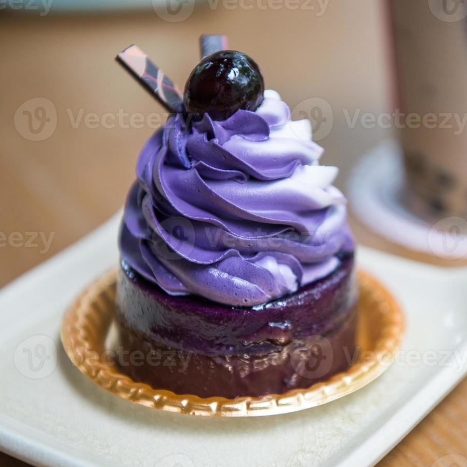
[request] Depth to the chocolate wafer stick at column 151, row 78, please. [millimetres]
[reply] 309 mm
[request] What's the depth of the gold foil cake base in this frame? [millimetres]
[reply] 304 mm
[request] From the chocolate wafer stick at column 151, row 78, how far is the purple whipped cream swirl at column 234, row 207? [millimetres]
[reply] 43 mm
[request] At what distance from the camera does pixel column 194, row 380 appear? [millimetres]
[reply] 311 mm
